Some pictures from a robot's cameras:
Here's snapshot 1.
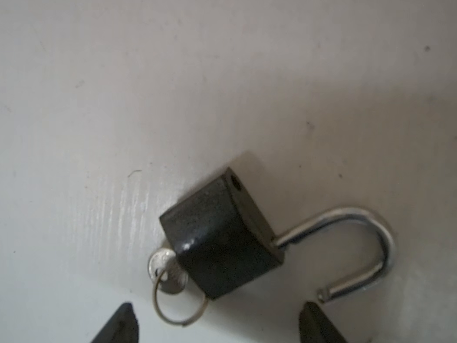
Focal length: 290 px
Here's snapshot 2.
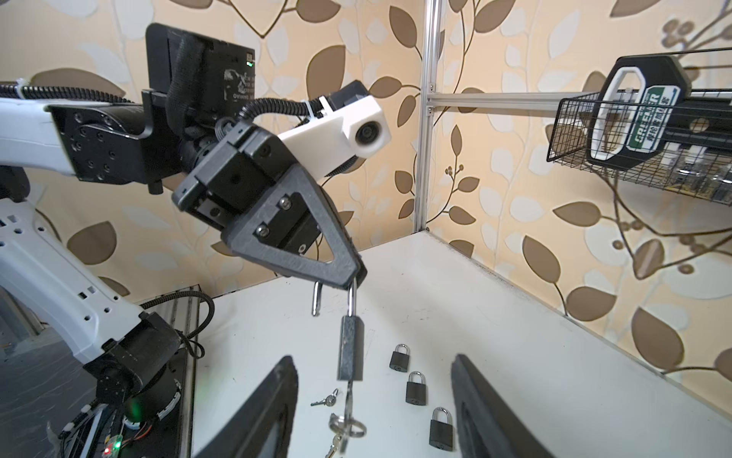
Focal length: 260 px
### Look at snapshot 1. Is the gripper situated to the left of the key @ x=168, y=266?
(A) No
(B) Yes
(A) No

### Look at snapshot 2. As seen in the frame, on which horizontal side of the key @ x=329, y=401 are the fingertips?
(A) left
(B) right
(B) right

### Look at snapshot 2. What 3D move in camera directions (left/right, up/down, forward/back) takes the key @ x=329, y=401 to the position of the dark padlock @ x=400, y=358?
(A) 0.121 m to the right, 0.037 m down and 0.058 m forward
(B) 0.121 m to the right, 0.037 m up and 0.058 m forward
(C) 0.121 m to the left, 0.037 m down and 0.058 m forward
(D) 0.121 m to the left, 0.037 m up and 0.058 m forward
(B) 0.121 m to the right, 0.037 m up and 0.058 m forward

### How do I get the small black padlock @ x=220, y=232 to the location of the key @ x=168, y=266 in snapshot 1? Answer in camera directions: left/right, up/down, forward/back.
0.020 m to the left, 0.018 m down and 0.024 m forward

